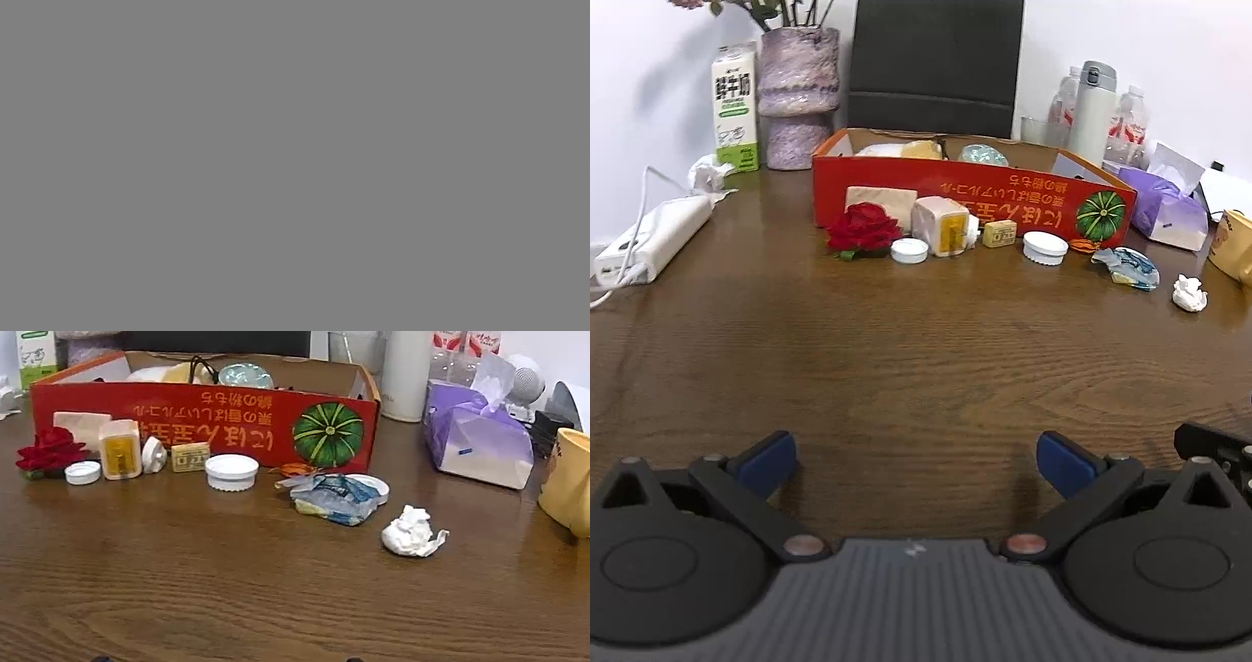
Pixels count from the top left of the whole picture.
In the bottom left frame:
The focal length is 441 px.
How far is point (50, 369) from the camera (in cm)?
64.5
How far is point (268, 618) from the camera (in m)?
0.22
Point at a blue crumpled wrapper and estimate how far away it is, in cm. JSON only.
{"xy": [335, 500], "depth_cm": 30.1}
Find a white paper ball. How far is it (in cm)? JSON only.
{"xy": [410, 532], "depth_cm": 26.0}
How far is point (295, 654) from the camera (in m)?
0.20
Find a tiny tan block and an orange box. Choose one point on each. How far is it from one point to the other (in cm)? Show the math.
Tiny tan block: pixel (188, 458), depth ~ 35.7 cm
Orange box: pixel (205, 422), depth ~ 36.0 cm
Difference across the image ~ 3.5 cm
Depth difference = 36.0 - 35.7 = 0.3 cm
Total distance = sqrt(difference across the image**2 + depth difference**2) = sqrt(3.5**2 + 0.3**2) = 3.5 cm
